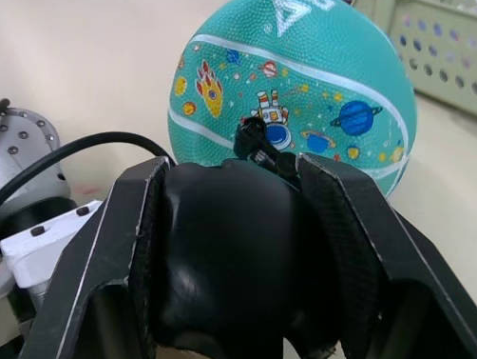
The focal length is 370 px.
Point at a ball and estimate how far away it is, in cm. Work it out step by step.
Position in the image: (286, 56)
Opposite edges: (179, 64), (414, 102)
Apparent span = sqrt((414 - 179)**2 + (102 - 64)**2) = 238 px
Physical span ~ 15.0 cm
Distance from the camera = focal length * physical span / apparent span = 370 * 15.0 / 238 = 23.3 cm
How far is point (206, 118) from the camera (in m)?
0.24
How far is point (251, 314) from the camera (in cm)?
6.4
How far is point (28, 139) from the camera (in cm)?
22.6
